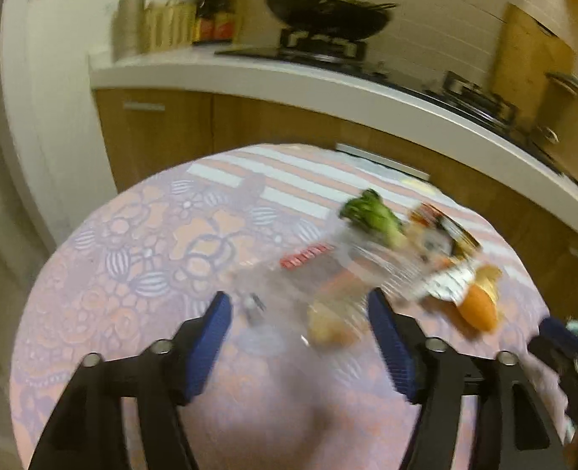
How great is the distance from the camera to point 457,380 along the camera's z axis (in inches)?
2.15

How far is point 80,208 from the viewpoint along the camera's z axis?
0.554 meters

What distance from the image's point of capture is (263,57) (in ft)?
1.259

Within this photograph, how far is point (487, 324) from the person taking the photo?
15.9 centimetres

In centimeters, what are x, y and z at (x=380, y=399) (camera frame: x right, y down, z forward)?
(6.1, 11.3, 14.3)

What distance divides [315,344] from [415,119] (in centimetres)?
29.6

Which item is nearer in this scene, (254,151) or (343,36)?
(254,151)

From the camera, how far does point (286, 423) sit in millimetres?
130

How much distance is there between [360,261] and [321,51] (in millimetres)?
528

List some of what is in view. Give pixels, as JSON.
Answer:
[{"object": "clear plastic bag", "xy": [333, 270]}]

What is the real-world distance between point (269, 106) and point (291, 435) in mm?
398

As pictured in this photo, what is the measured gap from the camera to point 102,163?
57.9cm

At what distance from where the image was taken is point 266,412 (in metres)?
0.134

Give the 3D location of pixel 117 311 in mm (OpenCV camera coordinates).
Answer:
(-132, 59, 162)

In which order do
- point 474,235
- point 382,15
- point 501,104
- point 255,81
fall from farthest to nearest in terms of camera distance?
point 501,104 > point 382,15 > point 255,81 > point 474,235

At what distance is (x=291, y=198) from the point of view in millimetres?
272

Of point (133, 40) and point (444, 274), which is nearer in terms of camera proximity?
point (444, 274)

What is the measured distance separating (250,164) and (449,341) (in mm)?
282
